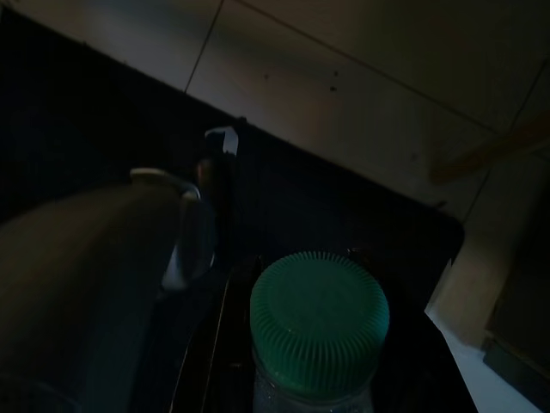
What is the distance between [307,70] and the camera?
0.607 meters

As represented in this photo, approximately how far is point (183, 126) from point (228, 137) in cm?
8.1

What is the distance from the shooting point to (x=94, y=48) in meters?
0.596

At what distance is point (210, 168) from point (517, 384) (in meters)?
0.621

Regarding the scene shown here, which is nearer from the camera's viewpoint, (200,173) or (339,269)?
(339,269)

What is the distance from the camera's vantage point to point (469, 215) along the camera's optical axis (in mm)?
633

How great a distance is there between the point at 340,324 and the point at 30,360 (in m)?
0.105

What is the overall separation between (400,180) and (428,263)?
0.537 ft

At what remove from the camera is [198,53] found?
60.3cm

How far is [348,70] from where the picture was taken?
1.995ft

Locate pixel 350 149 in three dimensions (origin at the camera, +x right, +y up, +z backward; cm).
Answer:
(13.3, 9.4, -62.0)

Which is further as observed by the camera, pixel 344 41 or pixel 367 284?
pixel 344 41

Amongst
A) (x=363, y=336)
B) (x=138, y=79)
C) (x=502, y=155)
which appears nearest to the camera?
(x=363, y=336)

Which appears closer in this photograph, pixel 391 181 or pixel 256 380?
pixel 256 380

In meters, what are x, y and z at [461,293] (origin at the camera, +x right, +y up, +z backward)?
(0.347, -0.170, -0.646)

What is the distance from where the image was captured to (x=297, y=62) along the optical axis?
60.6 cm

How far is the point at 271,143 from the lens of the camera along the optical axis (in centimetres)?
61.6

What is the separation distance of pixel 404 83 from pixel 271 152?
0.264 metres

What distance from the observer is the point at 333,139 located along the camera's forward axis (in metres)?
0.618

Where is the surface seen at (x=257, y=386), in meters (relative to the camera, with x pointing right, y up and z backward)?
(-0.004, -0.036, -0.068)

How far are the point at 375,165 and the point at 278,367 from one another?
1.958ft

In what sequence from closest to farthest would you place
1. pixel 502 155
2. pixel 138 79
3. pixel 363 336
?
pixel 363 336, pixel 502 155, pixel 138 79

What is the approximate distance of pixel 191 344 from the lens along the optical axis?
67 millimetres
